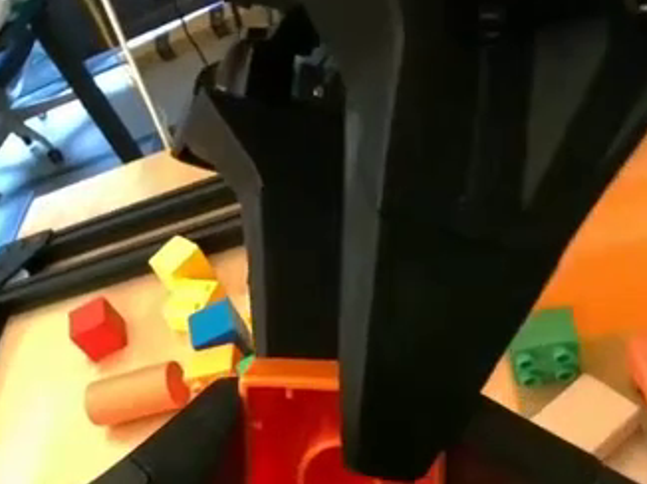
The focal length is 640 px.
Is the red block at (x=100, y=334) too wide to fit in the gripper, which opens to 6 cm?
no
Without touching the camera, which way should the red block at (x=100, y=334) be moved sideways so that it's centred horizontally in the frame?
right
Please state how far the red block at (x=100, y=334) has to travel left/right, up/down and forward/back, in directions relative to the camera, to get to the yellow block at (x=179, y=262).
right: 6 cm; up: 5 cm; forward: 0 cm
